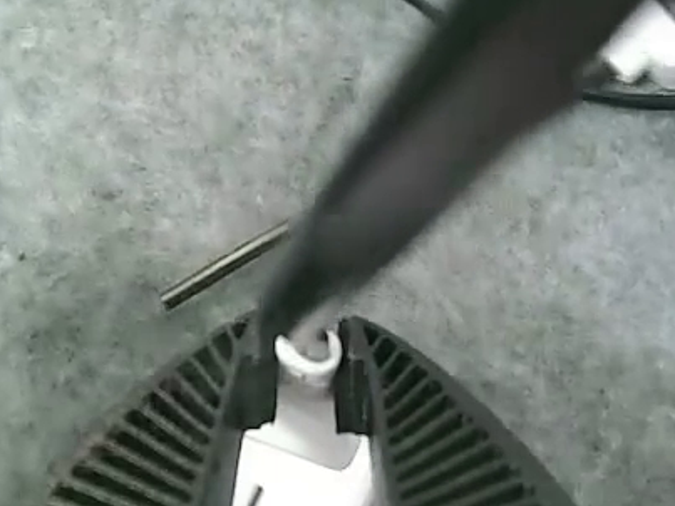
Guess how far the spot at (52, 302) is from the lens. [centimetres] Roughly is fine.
Roughly 20 cm from the viewpoint.

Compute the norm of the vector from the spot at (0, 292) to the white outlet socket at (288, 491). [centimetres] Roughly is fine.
10 cm or so.

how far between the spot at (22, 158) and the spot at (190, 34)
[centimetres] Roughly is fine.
Straight line: 6 cm.

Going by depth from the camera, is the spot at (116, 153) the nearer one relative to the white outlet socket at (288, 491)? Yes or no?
no

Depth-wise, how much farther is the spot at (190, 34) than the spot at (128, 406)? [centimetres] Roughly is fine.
12 cm behind.

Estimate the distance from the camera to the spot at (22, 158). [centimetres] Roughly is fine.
About 22 cm.

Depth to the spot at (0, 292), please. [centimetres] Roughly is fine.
Depth: 21 cm.

